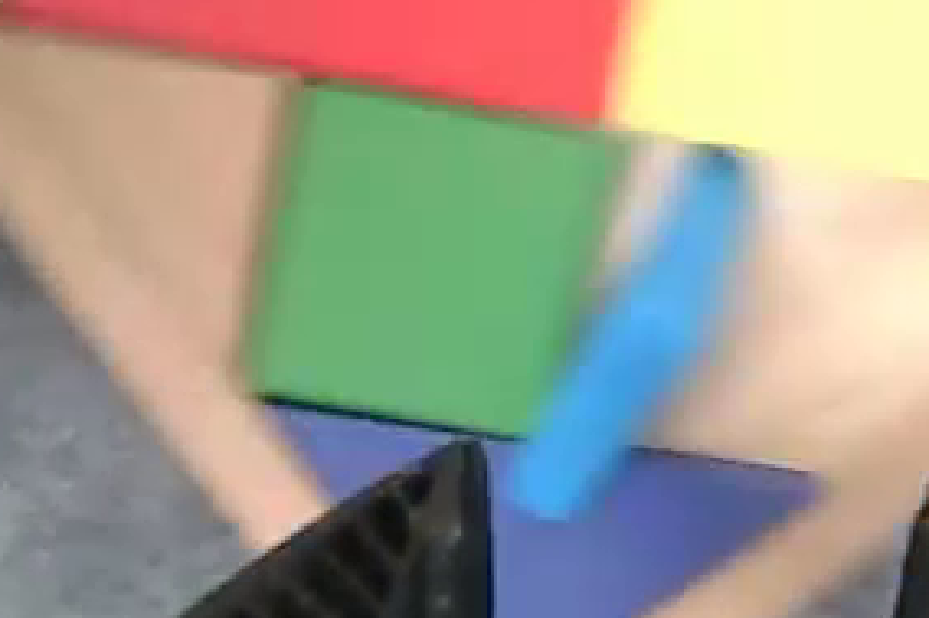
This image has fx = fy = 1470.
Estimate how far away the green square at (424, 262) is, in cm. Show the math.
True size ≈ 3.6 cm
Endpoints: (270, 232), (584, 295)
Size in pixels = √((584 - 270)² + (295 - 232)²) = 320 px
Depth = focal length · true size / size in pixels = 1470 · 3.6 / 320 = 16.5 cm
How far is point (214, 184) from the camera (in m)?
0.169
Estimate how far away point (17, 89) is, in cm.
16.1
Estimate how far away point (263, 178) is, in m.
0.170
